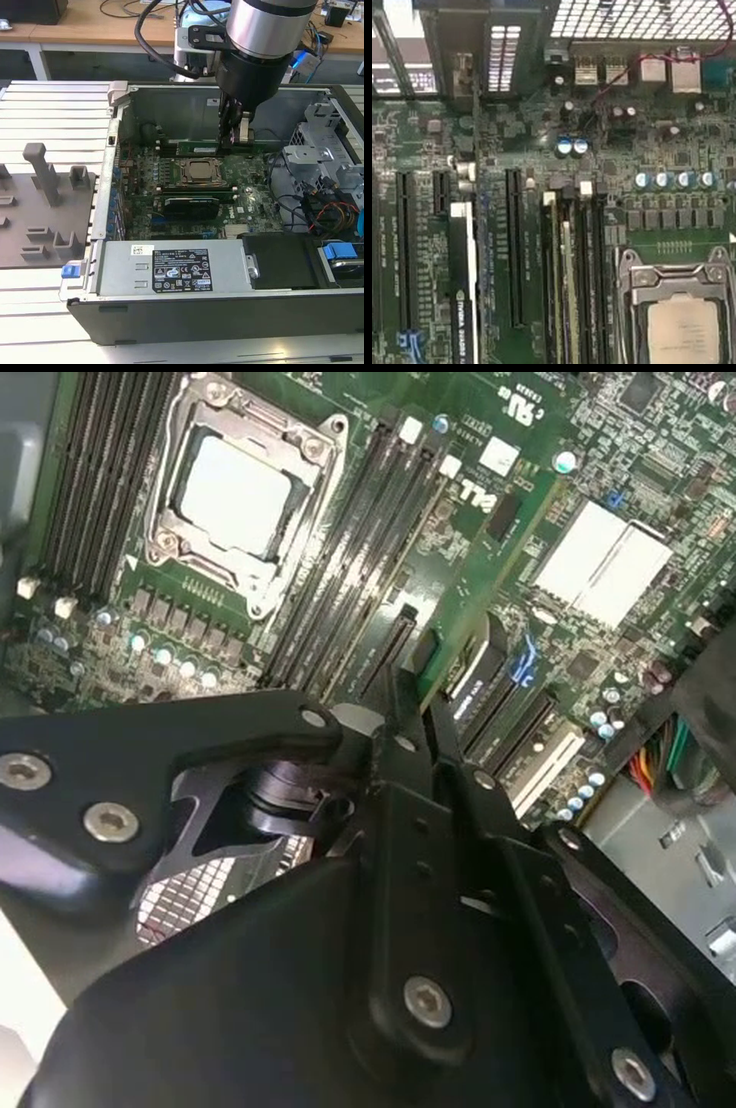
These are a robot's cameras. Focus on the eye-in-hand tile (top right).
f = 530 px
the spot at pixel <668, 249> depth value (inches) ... 12.5
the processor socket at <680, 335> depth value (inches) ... 11.9
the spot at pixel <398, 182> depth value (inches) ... 11.6
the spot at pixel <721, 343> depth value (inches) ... 12.2
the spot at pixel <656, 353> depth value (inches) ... 11.8
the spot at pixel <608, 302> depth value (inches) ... 12.1
